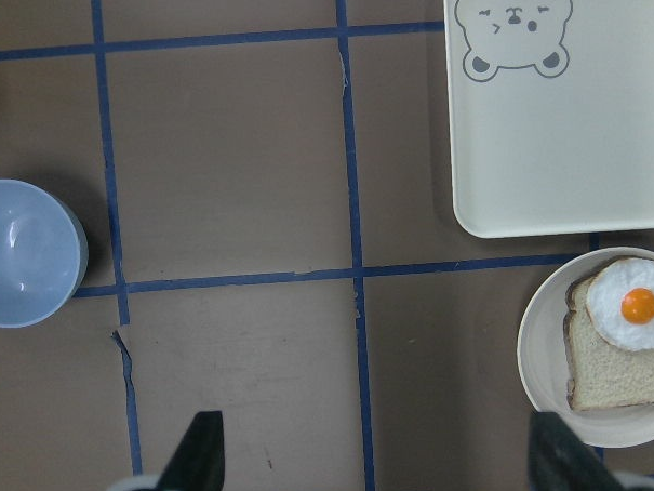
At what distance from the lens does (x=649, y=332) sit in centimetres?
47.7

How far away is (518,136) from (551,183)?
5.7 cm

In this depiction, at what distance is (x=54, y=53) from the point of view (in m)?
0.497

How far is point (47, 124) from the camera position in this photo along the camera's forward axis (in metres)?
0.501

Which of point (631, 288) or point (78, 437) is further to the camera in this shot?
point (78, 437)

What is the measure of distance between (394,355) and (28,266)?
0.375 meters

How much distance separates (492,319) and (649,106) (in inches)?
10.33

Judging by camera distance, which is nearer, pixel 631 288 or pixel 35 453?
pixel 631 288

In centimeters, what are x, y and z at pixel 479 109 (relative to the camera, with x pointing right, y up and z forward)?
(15.1, 13.4, 49.4)

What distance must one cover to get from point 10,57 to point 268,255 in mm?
321

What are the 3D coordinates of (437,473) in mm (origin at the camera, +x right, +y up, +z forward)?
(114, -235, 516)

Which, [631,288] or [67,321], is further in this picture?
[67,321]

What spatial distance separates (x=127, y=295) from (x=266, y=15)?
1.021ft

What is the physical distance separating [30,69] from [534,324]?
0.561 m

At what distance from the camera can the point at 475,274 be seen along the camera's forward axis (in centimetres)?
50.5

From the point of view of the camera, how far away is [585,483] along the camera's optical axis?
112 millimetres

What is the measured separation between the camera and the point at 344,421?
1.685 feet

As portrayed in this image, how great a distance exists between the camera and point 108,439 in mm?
517

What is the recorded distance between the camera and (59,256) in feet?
1.638

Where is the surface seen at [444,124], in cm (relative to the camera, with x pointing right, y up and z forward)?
(11.7, 12.0, 49.6)

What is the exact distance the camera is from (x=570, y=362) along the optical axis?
0.495m
